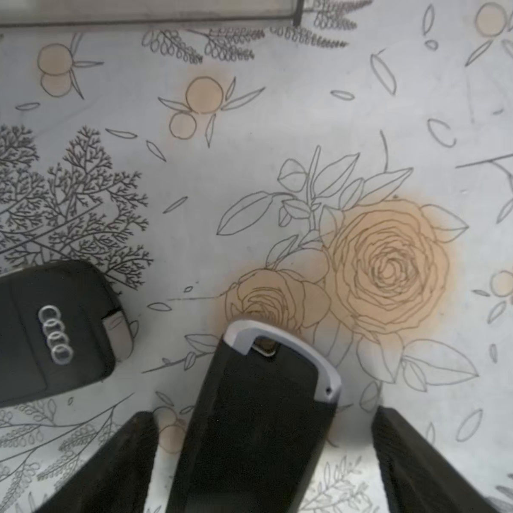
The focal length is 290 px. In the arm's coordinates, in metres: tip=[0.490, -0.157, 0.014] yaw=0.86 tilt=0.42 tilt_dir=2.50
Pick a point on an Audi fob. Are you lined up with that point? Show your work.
Audi fob: at (270, 389)
Spot straight below the gripper: (260, 421)
Gap right in the picture ≈ 0.003 m
Gap up in the picture ≈ 0.015 m
Picture right, in the arm's axes = (cos(yaw), sin(yaw)) = (cos(0.86), sin(0.86)) = (0.652, 0.758)
Picture up, in the arm's axes = (-sin(yaw), cos(yaw)) = (-0.758, 0.652)
Move = gap right × picture right + gap up × picture up = 0.003 × (0.652, 0.758) + 0.015 × (-0.758, 0.652) = (-0.009, 0.012) m
New position = tip + move = (0.490, -0.157) + (-0.009, 0.012) = (0.481, -0.145) m
Distance to move = √((-0.009)² + 0.012²) = 0.015 m
Lined up (within 0.02 m)? 0.015 < 0.02, so yes
